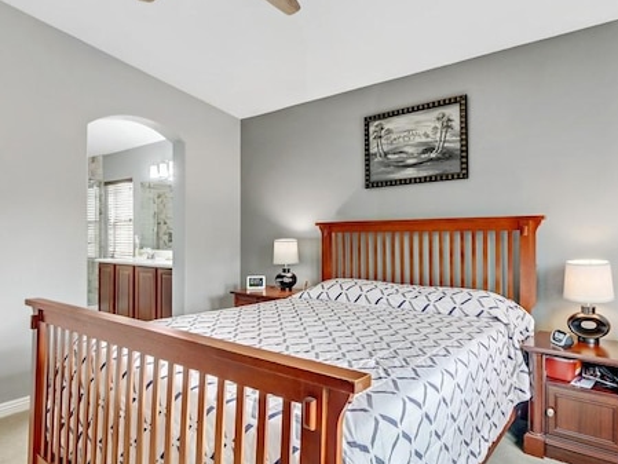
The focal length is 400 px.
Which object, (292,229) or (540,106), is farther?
(292,229)

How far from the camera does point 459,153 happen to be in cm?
290

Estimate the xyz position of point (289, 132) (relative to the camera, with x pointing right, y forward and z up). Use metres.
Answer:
(-0.19, 4.00, 1.00)

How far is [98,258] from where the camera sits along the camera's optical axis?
6.21 metres

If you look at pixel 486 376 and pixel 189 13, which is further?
pixel 189 13

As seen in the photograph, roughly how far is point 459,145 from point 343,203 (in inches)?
44.6

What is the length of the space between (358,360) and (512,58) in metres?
2.38

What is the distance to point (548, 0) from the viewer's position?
2.17 meters

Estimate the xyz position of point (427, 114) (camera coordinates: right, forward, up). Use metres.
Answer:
(0.93, 3.03, 0.91)

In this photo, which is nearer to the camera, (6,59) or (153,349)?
(153,349)

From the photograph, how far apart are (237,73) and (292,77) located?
486 mm

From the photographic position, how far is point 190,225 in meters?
3.97

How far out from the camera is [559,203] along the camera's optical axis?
248 centimetres

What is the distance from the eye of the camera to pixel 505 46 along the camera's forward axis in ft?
8.64

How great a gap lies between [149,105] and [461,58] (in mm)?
2665

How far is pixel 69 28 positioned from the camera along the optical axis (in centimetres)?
308

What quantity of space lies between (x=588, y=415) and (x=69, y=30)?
426 centimetres

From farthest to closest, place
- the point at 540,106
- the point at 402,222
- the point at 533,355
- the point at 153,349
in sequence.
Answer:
the point at 402,222
the point at 540,106
the point at 533,355
the point at 153,349

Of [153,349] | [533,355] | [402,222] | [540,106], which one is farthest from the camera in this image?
[402,222]

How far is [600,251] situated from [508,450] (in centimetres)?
131

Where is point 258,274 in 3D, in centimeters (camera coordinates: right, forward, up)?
(-54, 429, -46)

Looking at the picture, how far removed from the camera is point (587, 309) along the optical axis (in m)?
2.23

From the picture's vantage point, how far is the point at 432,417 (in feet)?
4.23
